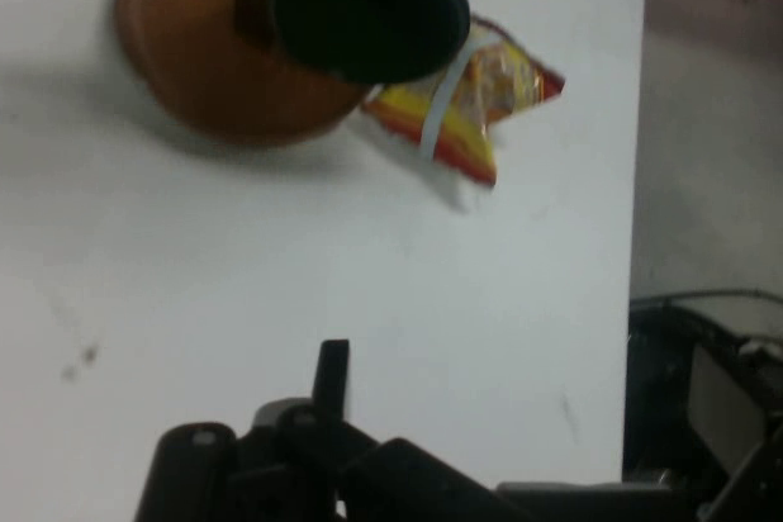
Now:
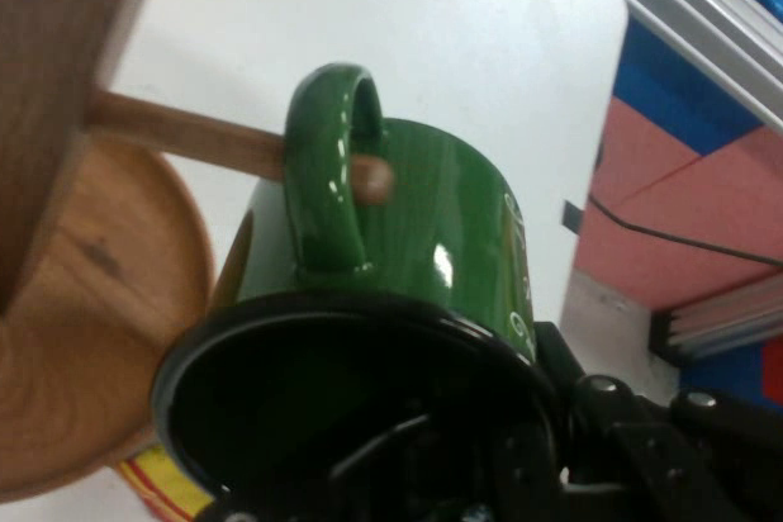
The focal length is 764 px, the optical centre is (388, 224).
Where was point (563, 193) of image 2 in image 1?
out of view
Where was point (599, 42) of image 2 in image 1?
out of view
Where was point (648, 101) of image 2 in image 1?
out of view
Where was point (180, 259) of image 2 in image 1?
out of view
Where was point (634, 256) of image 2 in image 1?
out of view
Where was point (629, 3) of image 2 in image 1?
out of view
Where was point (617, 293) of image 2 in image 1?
out of view
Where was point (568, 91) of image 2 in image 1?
out of view
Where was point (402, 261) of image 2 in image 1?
out of view
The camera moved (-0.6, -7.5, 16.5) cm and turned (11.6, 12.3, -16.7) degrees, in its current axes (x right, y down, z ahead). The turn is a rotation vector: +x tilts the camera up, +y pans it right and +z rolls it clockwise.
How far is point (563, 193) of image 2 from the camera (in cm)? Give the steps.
Match in image 1: out of view, so can't triangulate
Depth ≈ 43.8 cm
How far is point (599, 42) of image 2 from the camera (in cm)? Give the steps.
Match in image 1: out of view, so can't triangulate
Depth ≈ 50.9 cm
